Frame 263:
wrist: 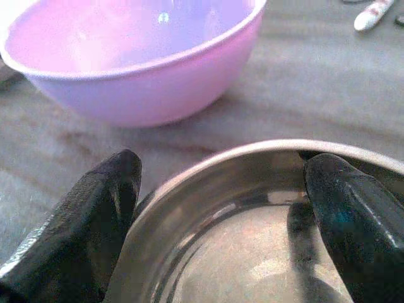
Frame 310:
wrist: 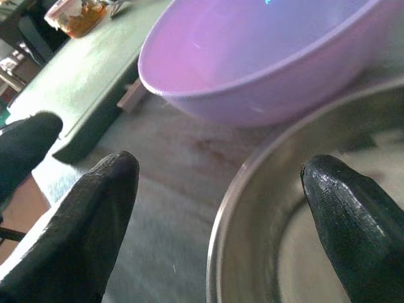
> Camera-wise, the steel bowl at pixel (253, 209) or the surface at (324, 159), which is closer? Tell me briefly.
Should be the surface at (324, 159).
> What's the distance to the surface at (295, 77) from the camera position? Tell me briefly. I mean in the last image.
3.6 inches or so.
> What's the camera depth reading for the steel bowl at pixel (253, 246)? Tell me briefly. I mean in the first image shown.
Roughly 4.3 inches.
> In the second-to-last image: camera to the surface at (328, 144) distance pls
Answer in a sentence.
That's 4.4 inches.
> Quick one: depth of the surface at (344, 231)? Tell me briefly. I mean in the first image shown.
2.8 inches or so.
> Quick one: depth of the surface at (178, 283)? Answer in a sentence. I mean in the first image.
It's about 4.0 inches away.
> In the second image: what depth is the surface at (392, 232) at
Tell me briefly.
About 2.2 inches from the camera.
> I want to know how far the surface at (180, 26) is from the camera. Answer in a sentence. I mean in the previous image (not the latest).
The surface at (180, 26) sits about 7.4 inches away.
